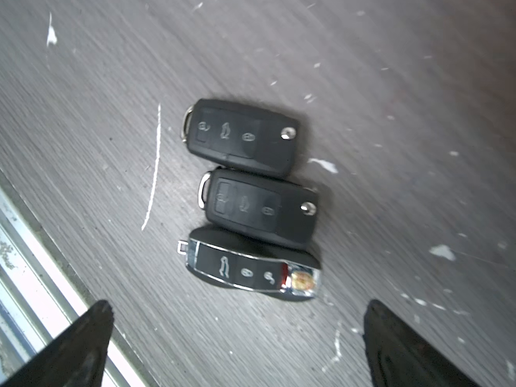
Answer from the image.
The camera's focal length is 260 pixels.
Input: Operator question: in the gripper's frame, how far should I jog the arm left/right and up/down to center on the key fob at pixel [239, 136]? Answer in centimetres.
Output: 0.4 cm left; 3.7 cm up
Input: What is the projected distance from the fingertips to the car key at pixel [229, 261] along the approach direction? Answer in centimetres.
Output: 4.1 cm
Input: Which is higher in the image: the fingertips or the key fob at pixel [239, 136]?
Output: the key fob at pixel [239, 136]
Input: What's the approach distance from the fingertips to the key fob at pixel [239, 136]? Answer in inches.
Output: 2.7 in
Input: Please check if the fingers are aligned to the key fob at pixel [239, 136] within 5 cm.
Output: yes
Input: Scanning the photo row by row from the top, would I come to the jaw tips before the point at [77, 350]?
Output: yes
